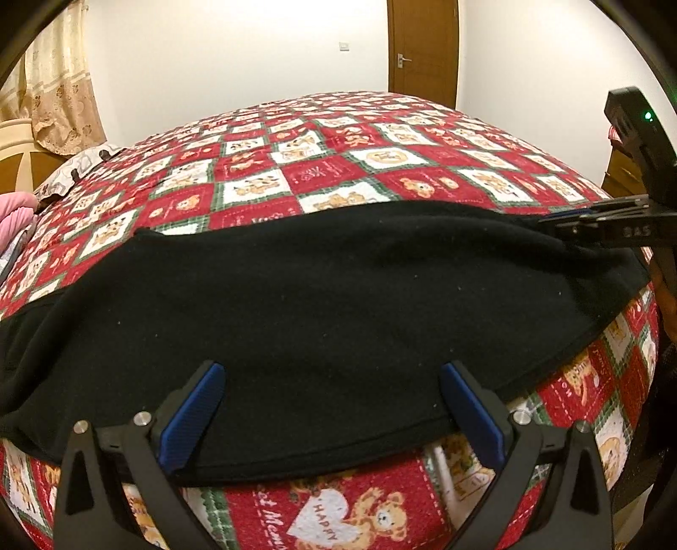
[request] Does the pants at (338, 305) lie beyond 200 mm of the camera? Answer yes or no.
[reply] No.
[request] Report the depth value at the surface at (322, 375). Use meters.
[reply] 0.102 m.
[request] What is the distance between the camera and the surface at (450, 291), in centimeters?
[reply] 12.6 cm.
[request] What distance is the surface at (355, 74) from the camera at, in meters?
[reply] 1.726 m.
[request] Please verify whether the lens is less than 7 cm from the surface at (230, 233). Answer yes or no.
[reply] No.
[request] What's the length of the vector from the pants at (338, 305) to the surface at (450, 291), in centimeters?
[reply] 5.9 cm.
